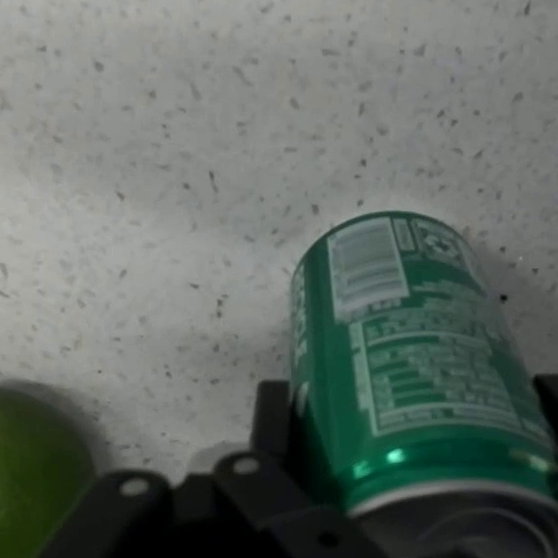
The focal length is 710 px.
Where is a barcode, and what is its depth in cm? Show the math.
Pixel: (364, 254)
Edge pixels: (330, 277), (400, 256)
Apparent span = sqrt((400 - 330)^2 + (277 - 256)^2) = 73 px
Actual span: about 1.7 cm
Depth = focal length * actual span / apparent span = 710 * 1.7 / 73 = 16.5 cm
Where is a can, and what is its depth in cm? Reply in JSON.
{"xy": [427, 455], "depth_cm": 12.4}
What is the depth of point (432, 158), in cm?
19.0
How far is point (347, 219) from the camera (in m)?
0.201
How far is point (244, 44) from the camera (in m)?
0.174
